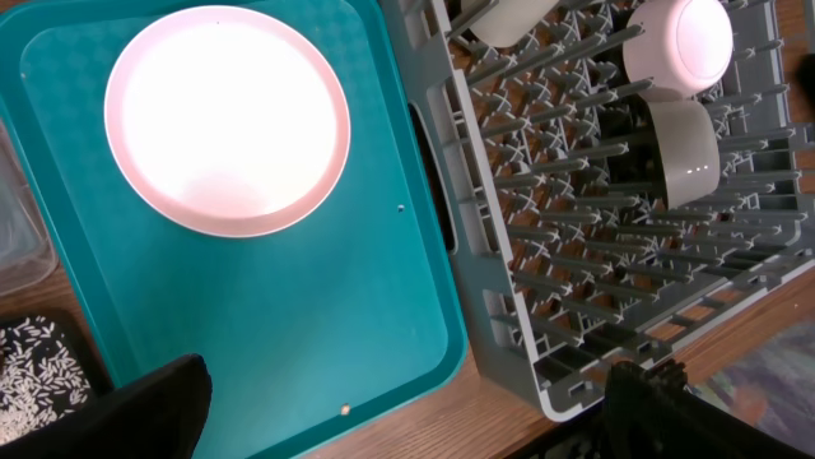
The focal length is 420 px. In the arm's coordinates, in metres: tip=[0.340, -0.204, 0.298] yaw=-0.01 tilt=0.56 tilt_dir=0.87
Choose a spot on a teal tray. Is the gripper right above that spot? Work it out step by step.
Teal tray: pixel (312, 307)
Where the gripper would land: (283, 254)
Error right in the picture ≈ 0.027 m
Error up in the picture ≈ -0.051 m
Picture right, in the arm's axes = (cos(yaw), sin(yaw)) = (cos(-0.01), sin(-0.01)) = (1.000, -0.010)
Picture up, in the arm's axes = (-sin(yaw), cos(yaw)) = (0.010, 1.000)
Move = error right · picture right + error up · picture up = 0.027 · (1.000, -0.010) + (-0.051) · (0.010, 1.000) = (0.026, -0.051) m
Target = tip + move = (0.340, -0.204) + (0.026, -0.051) = (0.366, -0.255) m
Distance to move = √(0.026² + (-0.051)²) = 0.057 m
Lined up (within 0.02 m)? 0.057 ≥ 0.02, so no
